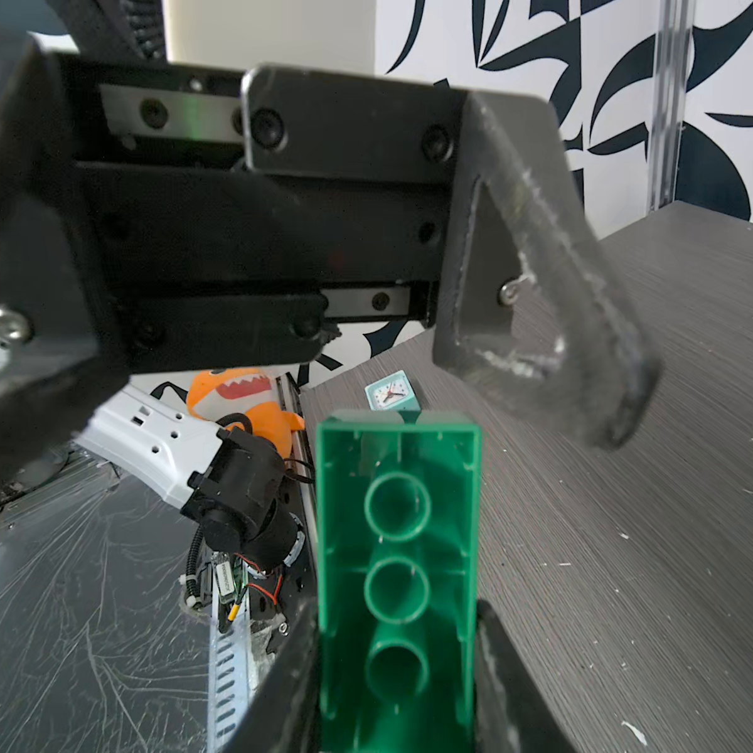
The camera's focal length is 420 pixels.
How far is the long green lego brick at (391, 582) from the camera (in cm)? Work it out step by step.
Actual size ≈ 2.9 cm
Edge pixels: (320, 582), (475, 582)
Size in pixels = 475 − 320 = 155 px
Distance from the camera = focal length × actual size / size in pixels = 420 × 2.9 / 155 = 7.9 cm
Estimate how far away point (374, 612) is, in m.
0.077
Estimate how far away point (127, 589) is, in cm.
50.1
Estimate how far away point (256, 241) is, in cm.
10.5
